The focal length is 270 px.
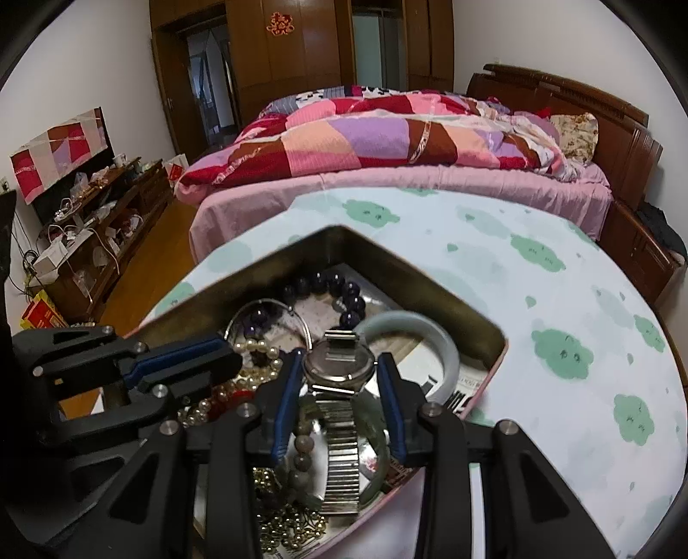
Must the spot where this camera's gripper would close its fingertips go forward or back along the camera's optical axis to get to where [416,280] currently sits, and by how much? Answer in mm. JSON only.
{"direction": "forward", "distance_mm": 32}

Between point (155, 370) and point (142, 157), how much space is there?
2.883 metres

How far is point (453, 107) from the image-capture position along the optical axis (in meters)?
0.920

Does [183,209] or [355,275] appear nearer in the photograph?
[355,275]

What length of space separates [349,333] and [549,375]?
0.498ft

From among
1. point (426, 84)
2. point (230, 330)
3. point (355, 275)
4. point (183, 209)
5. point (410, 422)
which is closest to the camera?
point (410, 422)

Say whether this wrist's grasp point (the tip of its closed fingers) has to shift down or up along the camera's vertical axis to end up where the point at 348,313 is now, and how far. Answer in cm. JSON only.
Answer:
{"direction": "up", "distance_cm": 2.3}

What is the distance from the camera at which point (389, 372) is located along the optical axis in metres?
0.103

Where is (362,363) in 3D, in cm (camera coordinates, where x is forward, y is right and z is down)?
(12.1, 1.3, 3.3)

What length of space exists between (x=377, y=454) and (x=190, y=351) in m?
0.108

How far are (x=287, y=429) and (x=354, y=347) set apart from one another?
59 mm

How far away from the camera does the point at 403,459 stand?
66 mm

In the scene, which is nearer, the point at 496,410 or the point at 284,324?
the point at 496,410

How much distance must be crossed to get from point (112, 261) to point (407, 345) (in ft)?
5.776

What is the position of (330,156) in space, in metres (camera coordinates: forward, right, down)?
(0.700, -0.016, -0.403)

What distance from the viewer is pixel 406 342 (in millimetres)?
170

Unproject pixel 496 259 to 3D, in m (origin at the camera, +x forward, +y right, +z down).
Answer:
(0.217, 0.152, -0.032)

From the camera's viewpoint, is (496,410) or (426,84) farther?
(426,84)

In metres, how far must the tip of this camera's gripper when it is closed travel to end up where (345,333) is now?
0.017

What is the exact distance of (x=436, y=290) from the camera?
0.149m

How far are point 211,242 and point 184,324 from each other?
2.277 ft

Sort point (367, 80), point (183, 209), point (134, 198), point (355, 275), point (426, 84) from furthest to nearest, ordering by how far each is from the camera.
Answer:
1. point (367, 80)
2. point (426, 84)
3. point (183, 209)
4. point (134, 198)
5. point (355, 275)

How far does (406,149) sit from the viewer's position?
0.714 m

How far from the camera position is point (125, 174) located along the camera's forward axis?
1.281m

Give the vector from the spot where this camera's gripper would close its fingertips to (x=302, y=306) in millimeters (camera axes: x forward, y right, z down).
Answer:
(66, -26, -27)

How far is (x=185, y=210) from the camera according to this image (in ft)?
5.636

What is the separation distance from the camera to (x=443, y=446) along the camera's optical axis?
0.061 metres
